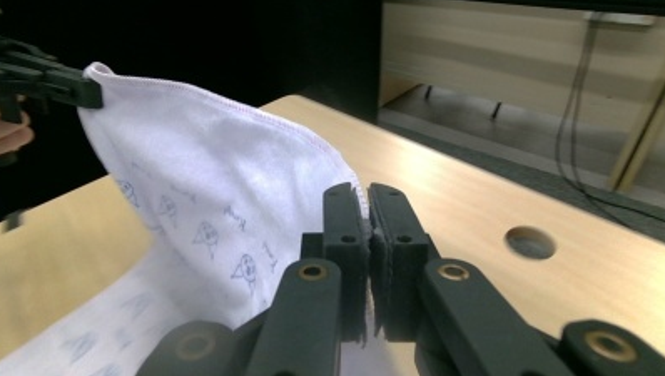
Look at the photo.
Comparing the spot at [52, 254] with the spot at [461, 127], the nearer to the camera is the spot at [52, 254].
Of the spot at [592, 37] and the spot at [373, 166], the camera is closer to the spot at [373, 166].
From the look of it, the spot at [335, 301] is six centimetres from the camera.
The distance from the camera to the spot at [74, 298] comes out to forty centimetres.
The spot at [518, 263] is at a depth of thirty-seven centimetres.
